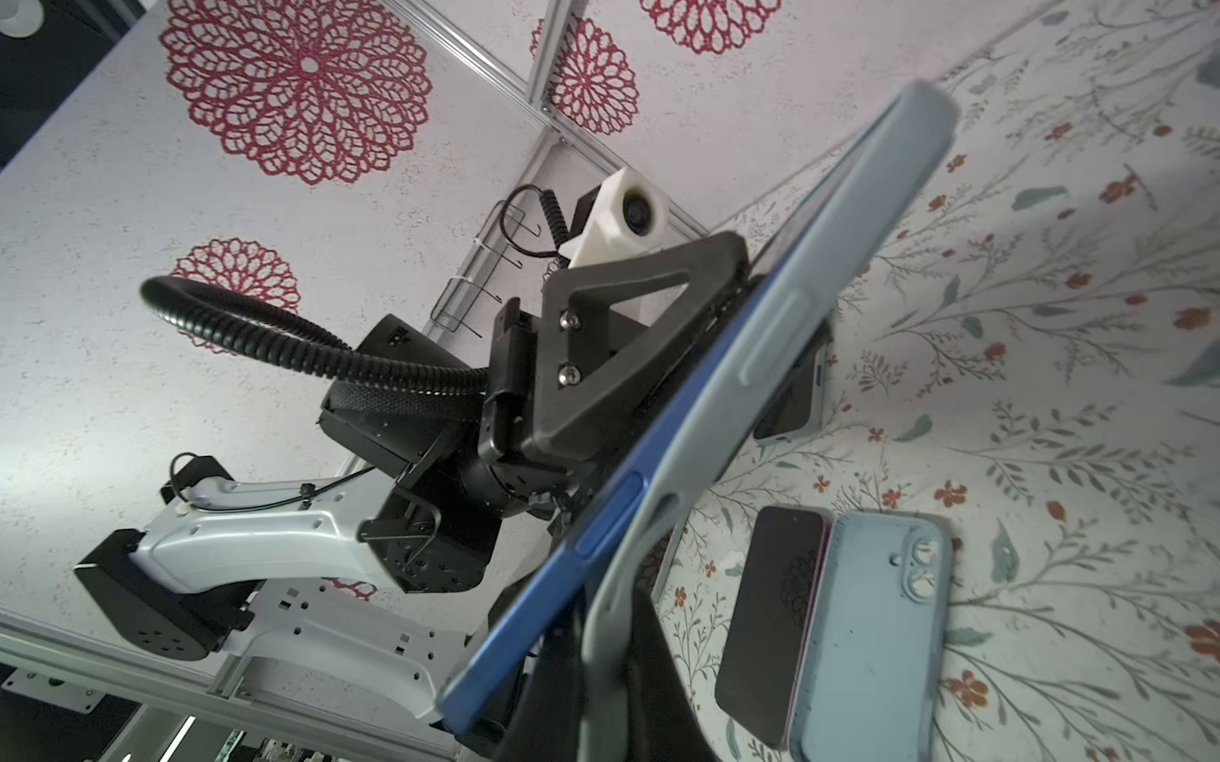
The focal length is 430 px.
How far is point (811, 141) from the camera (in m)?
0.639
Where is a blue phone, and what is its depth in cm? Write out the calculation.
Pixel: (820, 249)
Opposite edges: (515, 667), (940, 93)
Apparent size = √((940 - 515)² + (667 - 93)²) = 714 px
Real size ≈ 11.6 cm
Depth = focal length × real size / apparent size = 430 × 11.6 / 714 = 7.0 cm
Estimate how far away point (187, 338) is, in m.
0.633
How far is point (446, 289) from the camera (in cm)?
74.1
